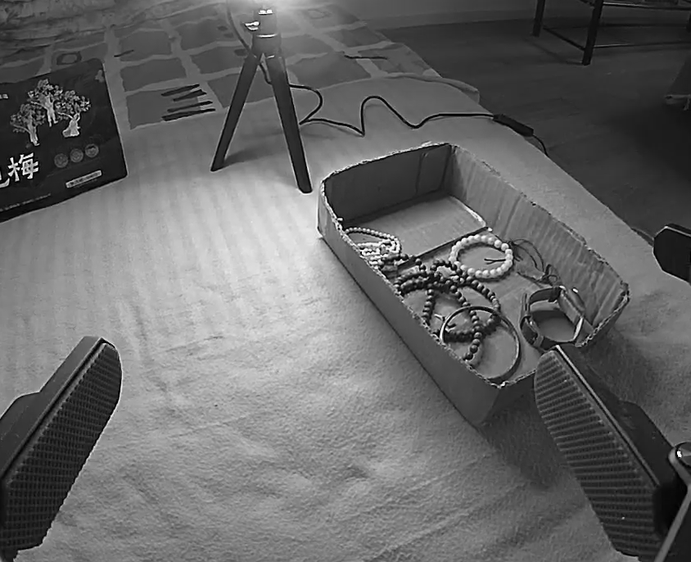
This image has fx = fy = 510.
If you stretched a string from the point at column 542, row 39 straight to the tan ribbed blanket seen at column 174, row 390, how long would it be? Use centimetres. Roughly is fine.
Roughly 205 centimeters in a straight line.
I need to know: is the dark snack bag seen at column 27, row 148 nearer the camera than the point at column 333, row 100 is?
Yep
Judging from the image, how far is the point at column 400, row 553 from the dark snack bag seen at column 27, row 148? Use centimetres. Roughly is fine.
~54 centimeters
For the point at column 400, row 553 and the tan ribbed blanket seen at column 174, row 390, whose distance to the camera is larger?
The tan ribbed blanket seen at column 174, row 390 is deeper.
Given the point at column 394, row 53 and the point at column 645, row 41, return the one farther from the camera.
Farther: the point at column 645, row 41
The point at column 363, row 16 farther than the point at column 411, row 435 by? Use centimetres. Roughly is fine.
That's about 141 centimeters.
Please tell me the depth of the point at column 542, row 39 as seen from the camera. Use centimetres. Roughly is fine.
It's roughly 183 centimeters from the lens.
